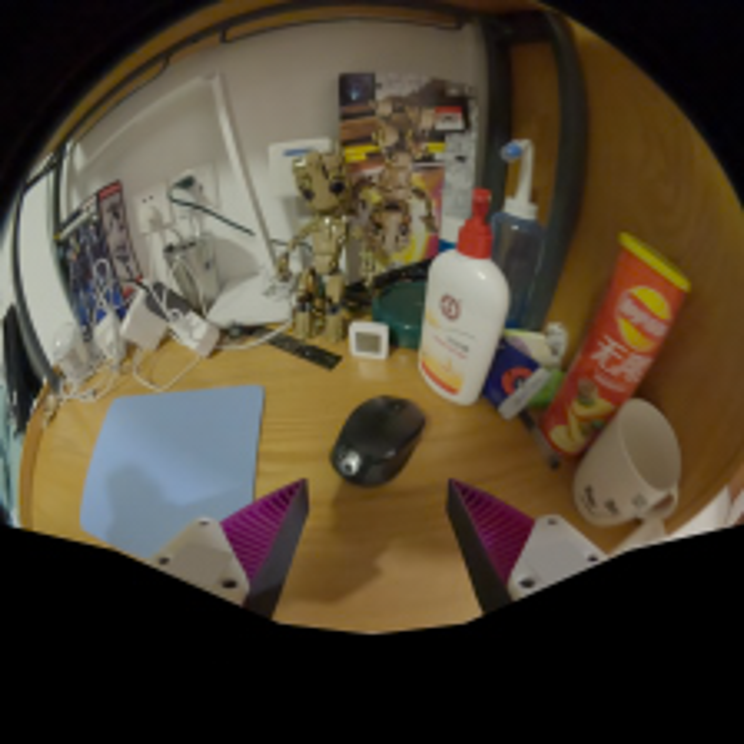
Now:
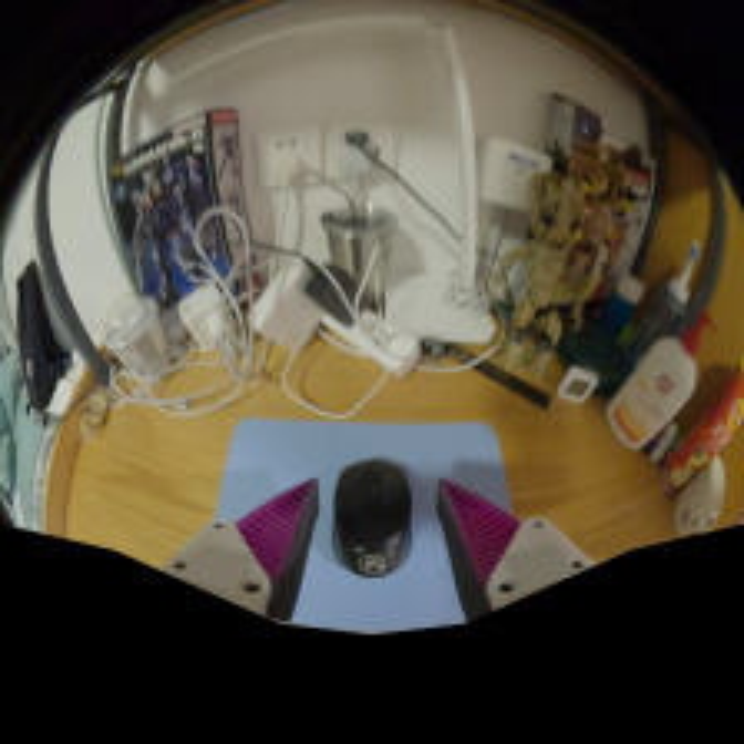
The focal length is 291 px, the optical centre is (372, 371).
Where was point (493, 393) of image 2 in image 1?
[278, 360]
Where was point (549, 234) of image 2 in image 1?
[315, 206]
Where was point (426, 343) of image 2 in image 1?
[226, 327]
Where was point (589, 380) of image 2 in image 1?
[376, 331]
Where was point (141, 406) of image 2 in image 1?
[72, 400]
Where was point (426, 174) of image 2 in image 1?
[239, 193]
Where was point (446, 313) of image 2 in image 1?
[257, 302]
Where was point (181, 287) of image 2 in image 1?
[96, 315]
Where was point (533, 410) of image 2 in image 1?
[315, 370]
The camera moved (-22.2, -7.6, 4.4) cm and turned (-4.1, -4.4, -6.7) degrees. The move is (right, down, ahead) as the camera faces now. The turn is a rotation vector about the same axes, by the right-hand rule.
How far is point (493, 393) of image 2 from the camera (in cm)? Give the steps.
In image 1: (278, 360)
Lens distortion: too large to triangulate
Depth by eye ≈ 30.8 cm
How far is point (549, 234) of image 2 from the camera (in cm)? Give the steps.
In image 1: (315, 206)
Lens distortion: too large to triangulate
Depth by eye ≈ 25.3 cm
